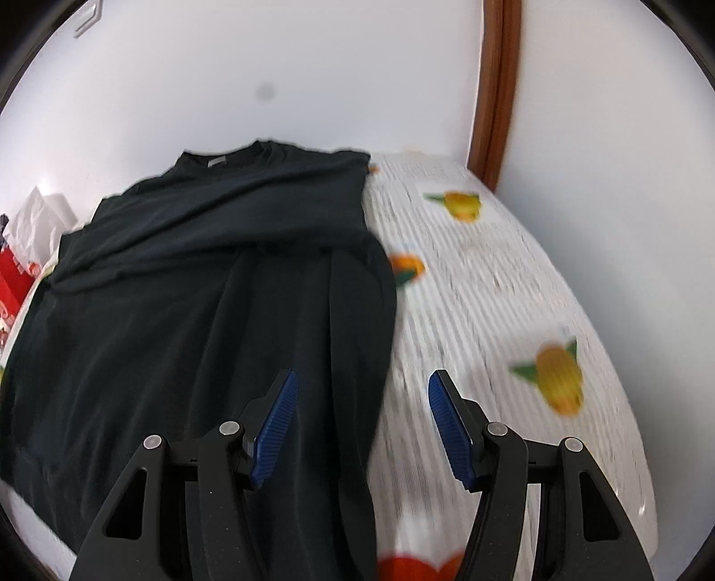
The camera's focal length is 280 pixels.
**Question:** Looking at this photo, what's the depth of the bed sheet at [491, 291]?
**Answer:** 0.220 m

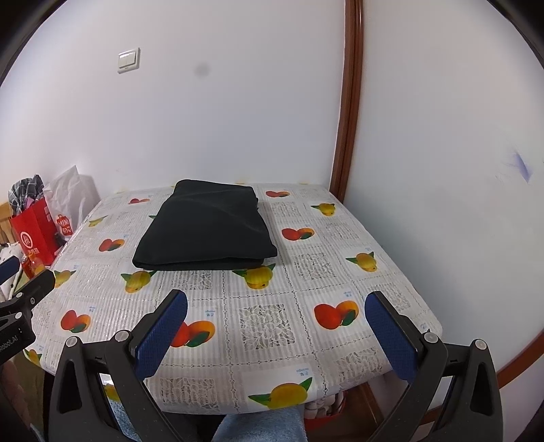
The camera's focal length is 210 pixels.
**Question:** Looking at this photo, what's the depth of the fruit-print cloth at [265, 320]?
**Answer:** 0.318 m

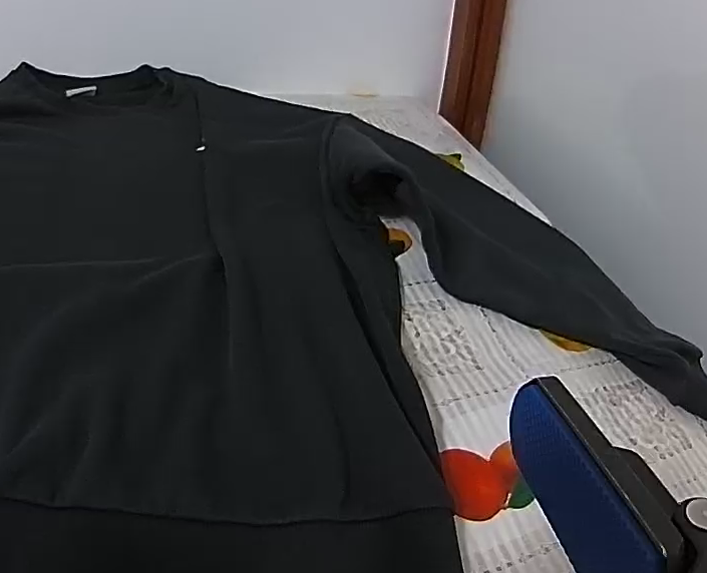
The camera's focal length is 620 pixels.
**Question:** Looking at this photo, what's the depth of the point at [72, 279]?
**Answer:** 0.420 m

